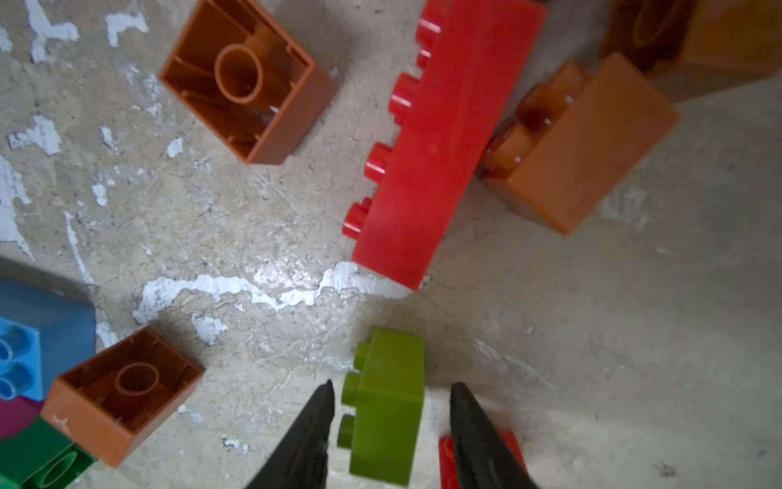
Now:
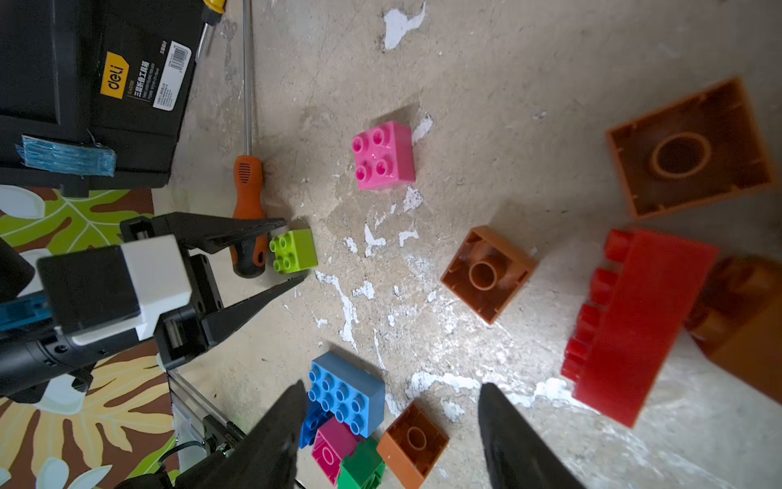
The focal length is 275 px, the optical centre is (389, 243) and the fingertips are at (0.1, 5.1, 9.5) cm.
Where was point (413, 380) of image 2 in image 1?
[145, 294]
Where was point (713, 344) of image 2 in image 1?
[509, 168]
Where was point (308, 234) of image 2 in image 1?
out of view
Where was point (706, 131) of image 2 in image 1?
out of view
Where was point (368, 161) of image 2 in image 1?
out of view
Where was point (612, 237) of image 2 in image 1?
[424, 16]
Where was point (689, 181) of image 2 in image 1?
out of view
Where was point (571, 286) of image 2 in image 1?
[376, 129]
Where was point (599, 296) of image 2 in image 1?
[398, 112]
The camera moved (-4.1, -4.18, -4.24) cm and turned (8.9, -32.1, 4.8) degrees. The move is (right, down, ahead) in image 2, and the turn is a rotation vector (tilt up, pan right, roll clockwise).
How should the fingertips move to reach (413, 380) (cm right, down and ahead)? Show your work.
Same point in image 1: (145, 294)
Lens distortion: small
Without the rotation = (145, 294) rotated by (-8.9, 32.1, -4.8) degrees = (344, 333)
Shift in x = 344 - 413 = -69 px
Pixels from centre = 344 - 389 = -45 px
Depth = (focal length * move right - pixels from centre * move ahead) / shift = (275 * (-4.1) - (-45) * (-4.24)) / (-69) = (-1127.5 - 190.8) / (-69) = -1318.3 / (-69) = 19.1 cm
Right of the camera ≈ 1.7 cm
Down from the camera ≈ 8.9 cm
From the fingertips = (right, down, depth) - fingertips = (1.7, 8.9, 19.1) - (0.1, 5.1, 9.5) = (1.6, 3.8, 9.6) cm
Would the fingertips close on that exact spot? no
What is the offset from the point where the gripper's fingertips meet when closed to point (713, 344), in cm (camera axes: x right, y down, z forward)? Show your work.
Same point in image 1: (509, 168)
Lens distortion: small
Without the rotation = (509, 168) rotated by (-8.9, 32.1, -4.8) degrees = (765, 160)
Shift in y = 160 - 344 = -184 px
Pixels from centre = 160 - 243 = -83 px
Depth = (focal length * move down - pixels from centre * move ahead) / shift = (275 * (-4.18) - (-83) * (-4.24)) / (-184) = (-1149.5 - 351.92) / (-184) = -1501.42 / (-184) = 8.2 cm
Right of the camera ≈ 9.8 cm
Down from the camera ≈ 2.8 cm
From the fingertips = (right, down, depth) - fingertips = (9.8, 2.8, 8.2) - (0.1, 5.1, 9.5) = (9.7, -2.3, -1.3) cm
Would the fingertips close on that exact spot? no
